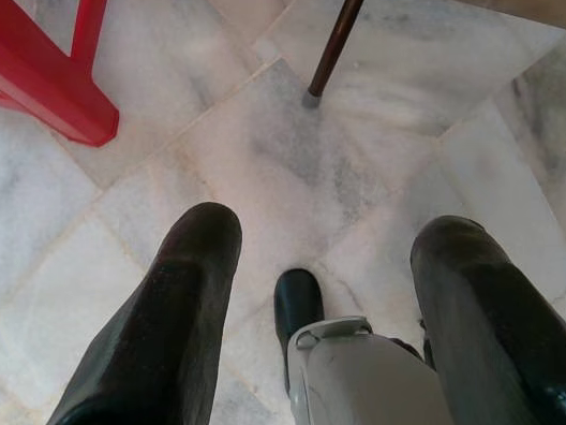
distance from the tiled floor at [269, 145] to the surface at [155, 223] in meters? Just about 0.204 m.
Taking 1 m as the threshold, is the surface at [155, 223] beyond it from the camera? Answer yes or no. No
How far off is the tiled floor at [269, 145] from whoever took this picture in meters? Close to 0.658 m.
Find out if the surface at [199, 126] is farther than 0.3 m from the camera
Answer yes or no. Yes
Camera distance of the surface at [358, 308] in meters? 0.649 m, roughly.
camera to the surface at [519, 33] distance pls
(Unit: meters) Approximately 0.689 m.
